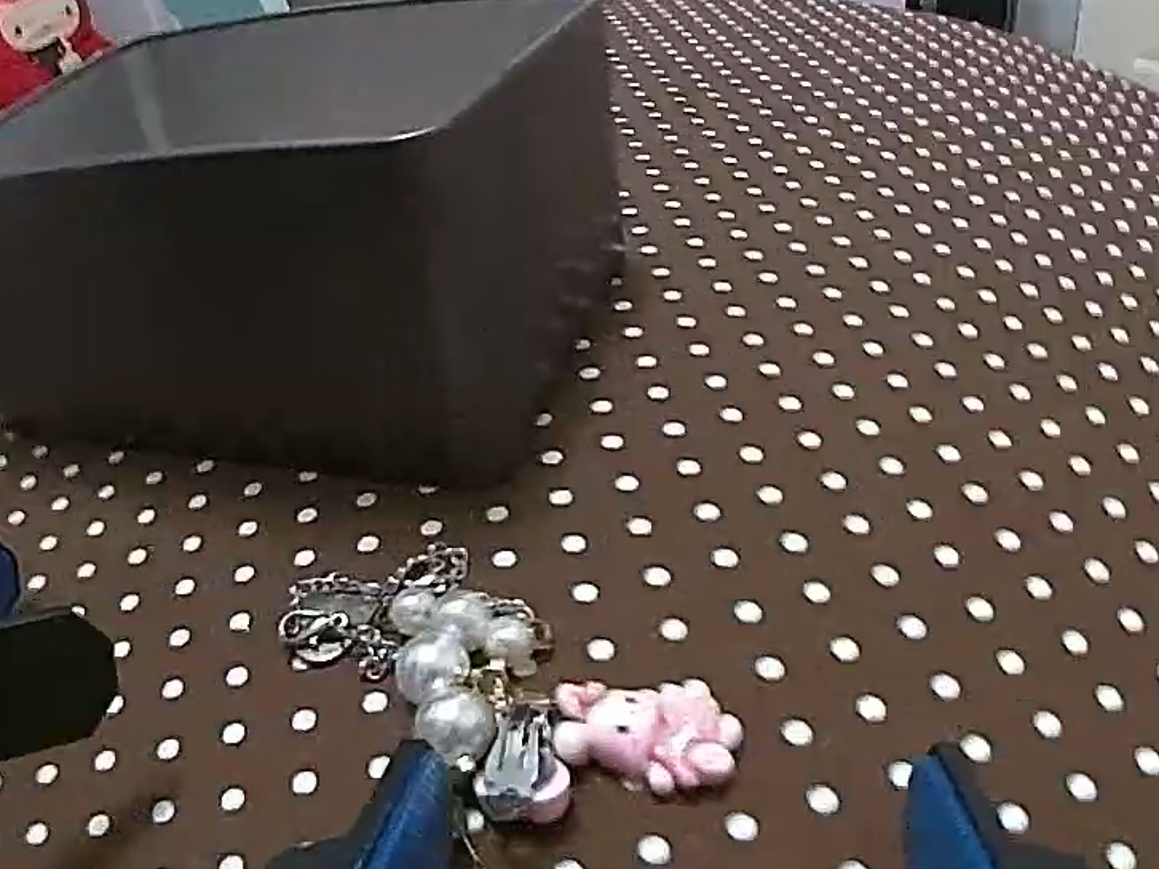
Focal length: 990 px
### What gripper opening do I need for the pink charm at (663, 740) (millimeters)? Return JSON.
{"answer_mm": 15}

### real length of the pink charm at (663, 740) (millimeters)? Return JSON.
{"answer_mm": 27}

